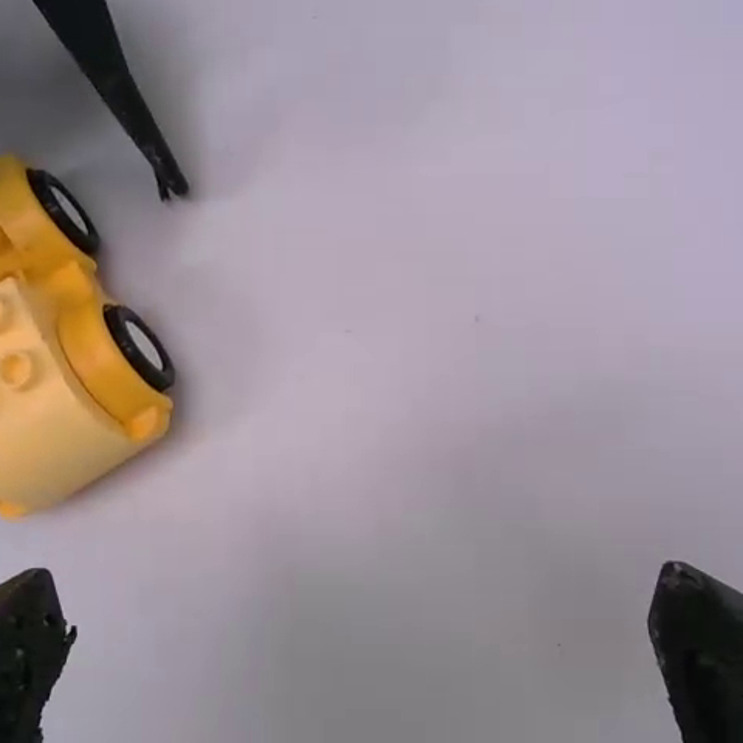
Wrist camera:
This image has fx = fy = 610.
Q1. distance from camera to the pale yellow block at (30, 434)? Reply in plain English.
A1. The estimated depth of the pale yellow block at (30, 434) from the camera is 0.143 meters.

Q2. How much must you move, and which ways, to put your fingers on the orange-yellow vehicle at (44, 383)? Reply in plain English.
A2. The displacement from the fingertips to the orange-yellow vehicle in the end-effector frame is 0.074 meters to the left, 0.010 meters up and 0.057 meters forward.

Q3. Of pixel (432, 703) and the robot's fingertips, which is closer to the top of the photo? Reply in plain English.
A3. The robot's fingertips are nearer the top of the photo than pixel (432, 703).

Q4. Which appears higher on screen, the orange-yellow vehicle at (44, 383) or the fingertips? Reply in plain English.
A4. In the camera image, the orange-yellow vehicle at (44, 383) appears higher than the fingertips.

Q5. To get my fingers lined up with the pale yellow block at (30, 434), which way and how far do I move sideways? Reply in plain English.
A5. The side-to-side move that centers the gripper on the pale yellow block at (30, 434) is 0.077 meters to the left.

